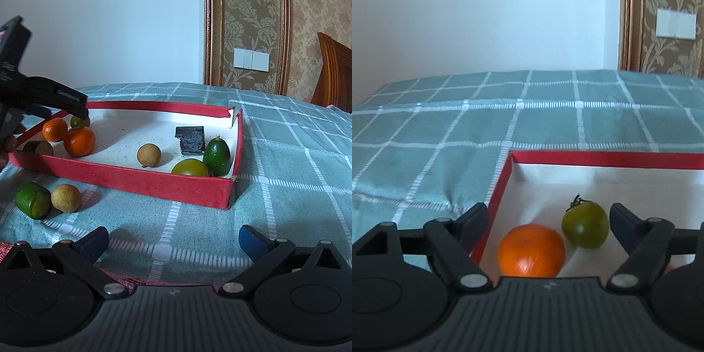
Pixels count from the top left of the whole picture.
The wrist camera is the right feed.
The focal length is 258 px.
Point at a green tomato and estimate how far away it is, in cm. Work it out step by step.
Pixel: (584, 225)
Endpoints: (575, 246), (596, 203)
Apparent size = √((596 − 575)² + (246 − 203)²) = 48 px
Real size ≈ 3.4 cm
Distance = focal length × real size / apparent size = 258 × 3.4 / 48 = 18.3 cm
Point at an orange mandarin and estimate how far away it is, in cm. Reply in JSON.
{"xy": [531, 251], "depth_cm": 14.7}
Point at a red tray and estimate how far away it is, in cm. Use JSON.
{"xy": [643, 160], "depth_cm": 23.2}
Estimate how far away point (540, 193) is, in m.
0.237
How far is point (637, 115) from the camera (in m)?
0.368
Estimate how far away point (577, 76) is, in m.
0.501
